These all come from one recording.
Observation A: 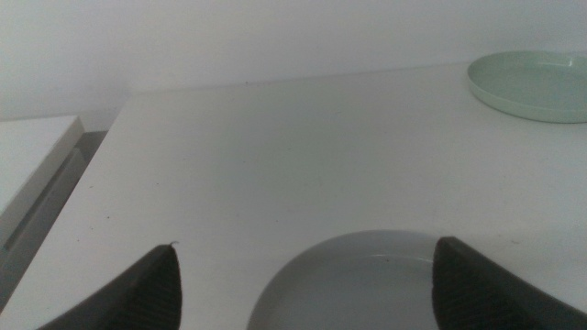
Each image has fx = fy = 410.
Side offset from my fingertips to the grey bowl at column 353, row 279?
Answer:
3.9 cm to the right
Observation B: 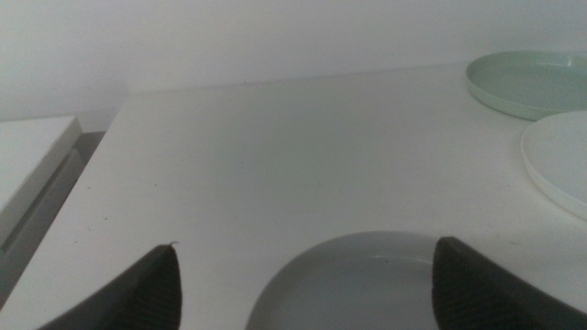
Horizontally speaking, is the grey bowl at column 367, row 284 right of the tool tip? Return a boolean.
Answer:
True
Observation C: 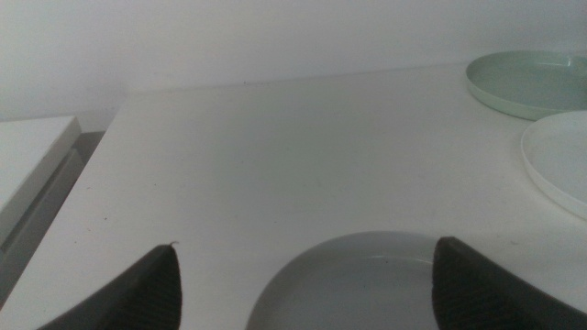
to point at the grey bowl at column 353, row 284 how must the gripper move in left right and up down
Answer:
3.8 cm to the right, 11.7 cm down
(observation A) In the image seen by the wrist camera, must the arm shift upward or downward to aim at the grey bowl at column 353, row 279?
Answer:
Down
